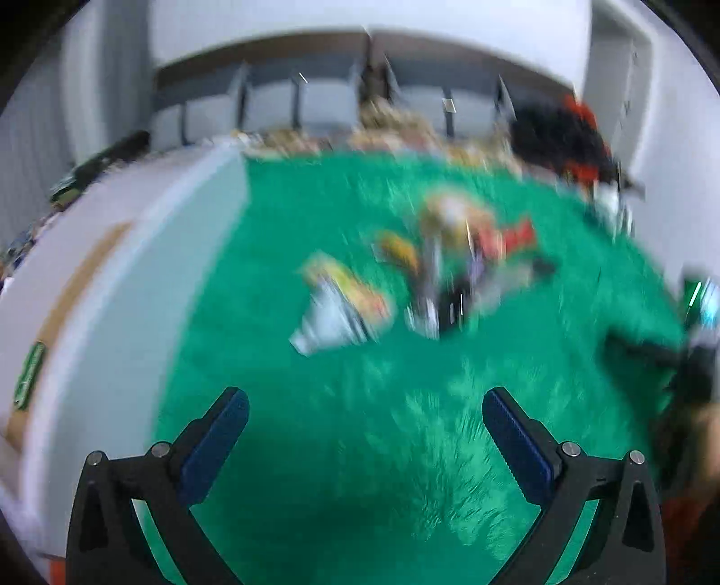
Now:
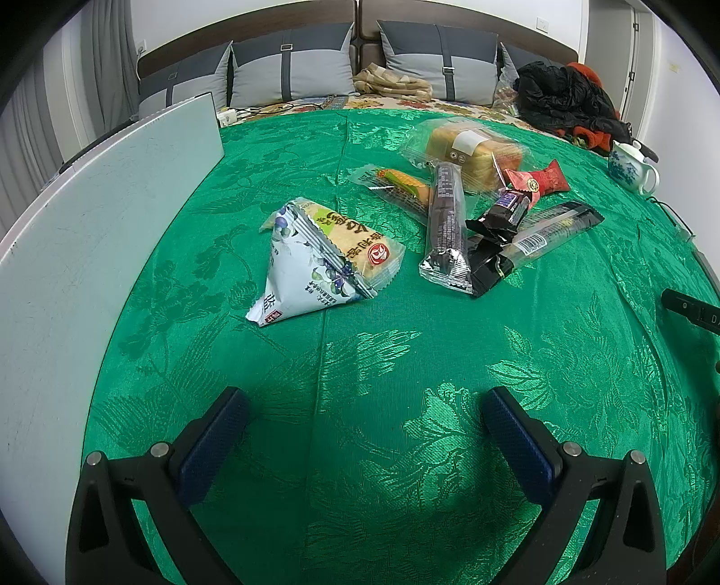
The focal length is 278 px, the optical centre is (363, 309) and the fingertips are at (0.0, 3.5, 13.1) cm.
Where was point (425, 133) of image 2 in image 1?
[420, 207]
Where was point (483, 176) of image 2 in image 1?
[459, 242]
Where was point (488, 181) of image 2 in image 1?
[462, 245]
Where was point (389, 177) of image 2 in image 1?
[390, 249]
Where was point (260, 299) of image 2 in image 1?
[300, 334]
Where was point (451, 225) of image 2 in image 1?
[429, 284]
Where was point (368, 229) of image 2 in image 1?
[373, 290]
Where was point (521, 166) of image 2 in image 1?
[494, 227]
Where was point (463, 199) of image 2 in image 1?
[440, 263]
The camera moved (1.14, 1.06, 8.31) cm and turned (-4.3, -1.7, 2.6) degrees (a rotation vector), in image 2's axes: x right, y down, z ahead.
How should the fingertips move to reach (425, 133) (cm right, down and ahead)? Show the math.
Same point in image 1: (420, 207)
Lens distortion: too large to triangulate
Depth by eye ≈ 20.9 cm
Right of the camera ≈ 5.6 cm
Down from the camera ≈ -15.8 cm
Offset = (right, down, depth) - fingertips = (5.6, -15.8, 20.9) - (0.0, 3.5, 13.1) = (5.6, -19.3, 7.8) cm
Between the fingers? no
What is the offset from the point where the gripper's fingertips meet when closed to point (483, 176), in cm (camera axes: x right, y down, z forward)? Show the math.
Same point in image 1: (459, 242)
Lens distortion: too large to triangulate
Depth by eye ≈ 19.9 cm
Right of the camera ≈ 10.1 cm
Down from the camera ≈ -11.2 cm
Offset = (right, down, depth) - fingertips = (10.1, -11.2, 19.9) - (0.0, 3.5, 13.1) = (10.1, -14.7, 6.8) cm
Between the fingers? no
